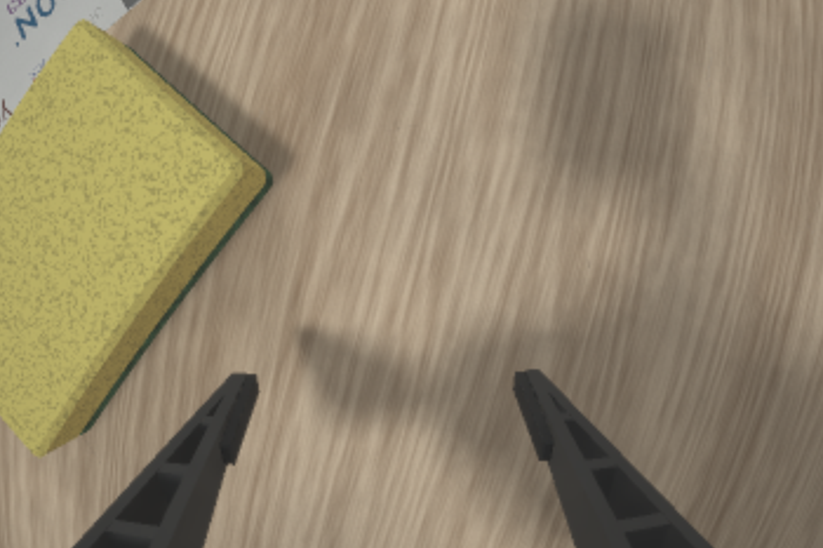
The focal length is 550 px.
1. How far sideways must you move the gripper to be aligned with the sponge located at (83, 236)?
7.4 cm left
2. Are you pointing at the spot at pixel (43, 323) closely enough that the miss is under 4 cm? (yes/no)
no
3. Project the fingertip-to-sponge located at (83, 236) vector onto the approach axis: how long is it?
1.6 cm
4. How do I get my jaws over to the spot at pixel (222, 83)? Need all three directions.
4.6 cm left, 6.2 cm up, 5.5 cm forward
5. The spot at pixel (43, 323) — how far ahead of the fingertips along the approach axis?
1.0 cm
